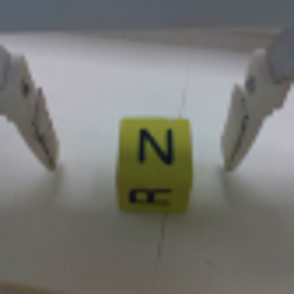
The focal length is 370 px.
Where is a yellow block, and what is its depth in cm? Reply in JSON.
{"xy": [152, 166], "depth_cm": 16.0}
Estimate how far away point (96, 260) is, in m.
0.174
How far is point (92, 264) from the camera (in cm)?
17.3
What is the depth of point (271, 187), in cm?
19.8
